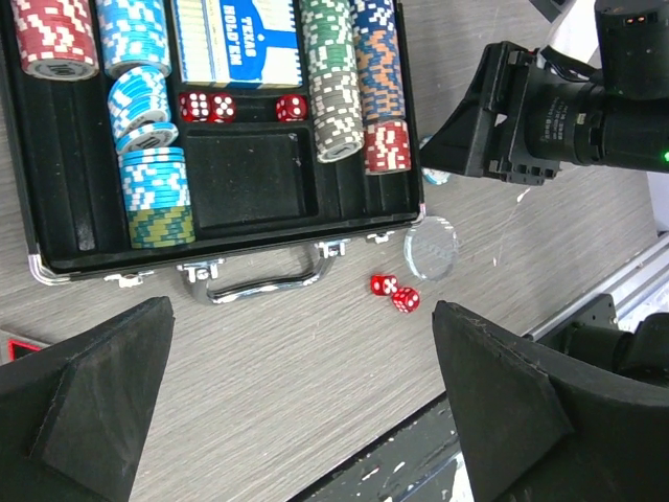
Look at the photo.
**Can you see whether point column 38, row 452 or point column 109, row 58 is farther from the camera? Return JSON.**
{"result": "point column 109, row 58"}

**Distance of point column 504, row 165 from the lens? Answer in m. No need to be exact. Return JSON.**
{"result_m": 0.36}

**Estimate, in the real 3D scene, the distance from point column 109, row 58 to point column 267, row 481. Answer in m. No need to be exact. Return JSON.**
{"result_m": 0.32}

**Estimate the true distance between point column 147, row 40 and point column 504, row 165. Answer in m. No need to be exact. Return JSON.**
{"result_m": 0.27}

